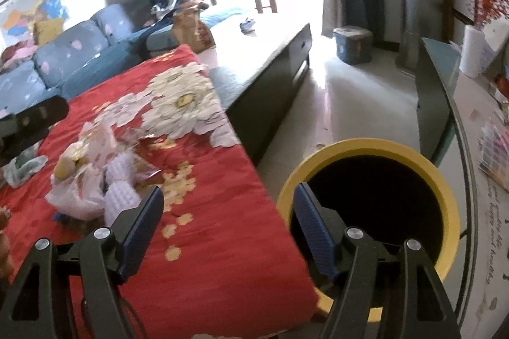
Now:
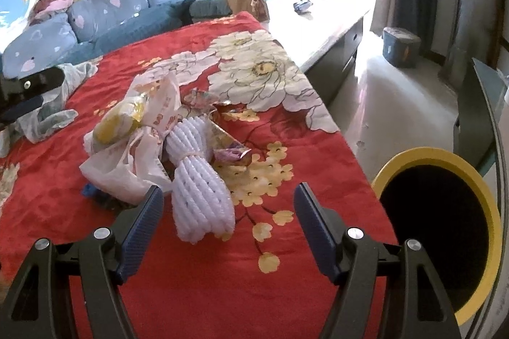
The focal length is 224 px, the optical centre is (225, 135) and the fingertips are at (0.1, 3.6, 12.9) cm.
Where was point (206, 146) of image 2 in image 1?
[130, 172]
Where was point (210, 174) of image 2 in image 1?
[127, 191]
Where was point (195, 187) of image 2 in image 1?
[116, 201]
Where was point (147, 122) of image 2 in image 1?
[89, 160]
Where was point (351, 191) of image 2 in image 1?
[240, 193]
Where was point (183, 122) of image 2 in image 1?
[117, 157]
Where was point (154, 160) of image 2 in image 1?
[94, 186]
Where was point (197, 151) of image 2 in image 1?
[122, 176]
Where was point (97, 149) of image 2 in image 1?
[57, 184]
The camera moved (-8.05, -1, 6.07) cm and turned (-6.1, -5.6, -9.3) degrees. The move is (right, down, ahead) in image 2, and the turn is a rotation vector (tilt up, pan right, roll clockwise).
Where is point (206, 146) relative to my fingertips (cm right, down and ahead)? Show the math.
Match in image 1: (130, 172)
Lens distortion: too large to triangulate
Estimated depth ≈ 21.6 cm
Right of the camera = (x - centre x) × depth / focal length = (206 - 225) × 21.6 / 224 = -1.8 cm
Down from the camera = (y - centre y) × depth / focal length = (146 - 135) × 21.6 / 224 = 1.1 cm
From the fingertips = (right, down, depth) - fingertips = (-1.8, 1.1, 21.6) - (0.1, 3.6, 12.9) = (-1.9, -2.5, 8.7) cm
Between the fingers? no
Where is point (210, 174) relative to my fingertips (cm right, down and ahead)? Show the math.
Match in image 1: (127, 191)
Lens distortion: too large to triangulate
Estimated depth ≈ 18.0 cm
Right of the camera = (x - centre x) × depth / focal length = (210 - 225) × 18.0 / 224 = -1.2 cm
Down from the camera = (y - centre y) × depth / focal length = (174 - 135) × 18.0 / 224 = 3.1 cm
From the fingertips = (right, down, depth) - fingertips = (-1.2, 3.1, 18.0) - (0.1, 3.6, 12.9) = (-1.3, -0.5, 5.1) cm
Between the fingers? no
